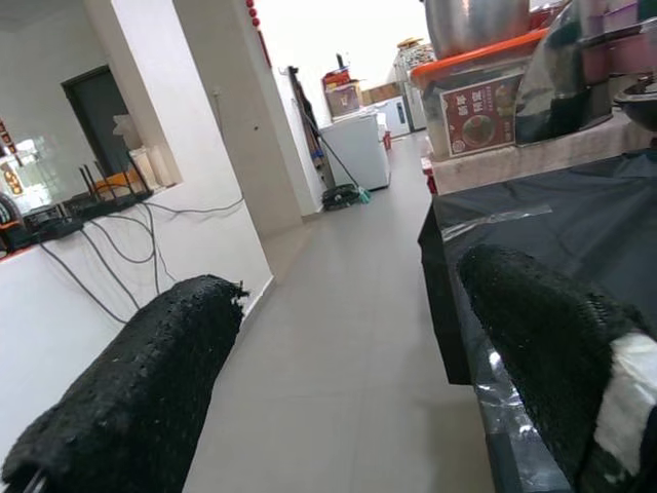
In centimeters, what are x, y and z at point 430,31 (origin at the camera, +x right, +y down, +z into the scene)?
(27.5, -62.6, 117.9)

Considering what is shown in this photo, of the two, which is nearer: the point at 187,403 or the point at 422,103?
the point at 187,403

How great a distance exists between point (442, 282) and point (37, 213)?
110.4 cm

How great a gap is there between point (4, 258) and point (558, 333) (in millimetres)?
1250

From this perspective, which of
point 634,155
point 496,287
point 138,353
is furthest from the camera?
point 634,155

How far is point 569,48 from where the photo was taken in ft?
3.40

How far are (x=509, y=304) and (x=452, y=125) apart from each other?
114.9 centimetres

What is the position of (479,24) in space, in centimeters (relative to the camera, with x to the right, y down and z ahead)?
(38.3, -59.7, 108.8)

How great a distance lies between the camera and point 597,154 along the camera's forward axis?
3.474 feet

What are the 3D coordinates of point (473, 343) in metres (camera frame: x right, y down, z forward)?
(0.140, 0.093, 0.420)

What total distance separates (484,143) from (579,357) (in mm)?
1179

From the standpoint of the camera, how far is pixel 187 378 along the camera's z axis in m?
0.07

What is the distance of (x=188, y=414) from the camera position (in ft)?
0.25

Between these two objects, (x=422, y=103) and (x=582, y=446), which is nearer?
(x=582, y=446)

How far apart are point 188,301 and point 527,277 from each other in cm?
6.7

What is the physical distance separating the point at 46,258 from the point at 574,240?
118.6cm

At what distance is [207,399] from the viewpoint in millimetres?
86

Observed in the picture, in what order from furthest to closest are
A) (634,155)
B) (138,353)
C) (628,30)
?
(628,30)
(634,155)
(138,353)

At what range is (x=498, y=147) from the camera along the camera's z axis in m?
1.14

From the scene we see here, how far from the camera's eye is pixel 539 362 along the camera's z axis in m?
0.08

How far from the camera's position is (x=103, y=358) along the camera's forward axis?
0.07 metres

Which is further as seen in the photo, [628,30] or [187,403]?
[628,30]

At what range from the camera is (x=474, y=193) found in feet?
2.79
